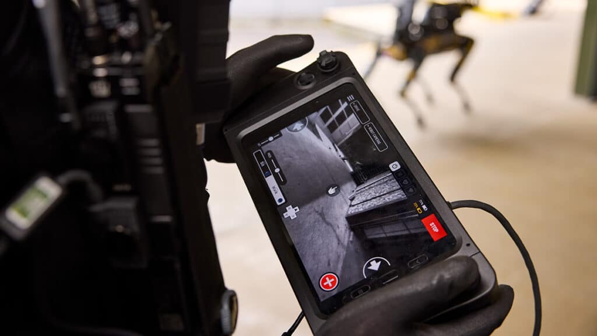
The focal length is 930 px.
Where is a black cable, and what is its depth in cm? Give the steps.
Pixel: (518, 245)
Endpoints: (477, 200), (540, 330)
Size in the image = √((540 - 477)² + (330 - 200)²) = 144 px
Real size ≈ 12.8 cm
Depth = focal length · real size / size in the image = 930 · 12.8 / 144 = 82.7 cm
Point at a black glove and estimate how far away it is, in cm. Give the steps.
Pixel: (420, 305)
Endpoints: (316, 333), (513, 292)
Size in the image = √((513 - 316)² + (333 - 292)²) = 201 px
Real size ≈ 15.0 cm
Depth = focal length · real size / size in the image = 930 · 15.0 / 201 = 69.4 cm
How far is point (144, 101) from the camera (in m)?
0.601
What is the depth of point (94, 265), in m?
0.647
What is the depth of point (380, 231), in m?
0.770
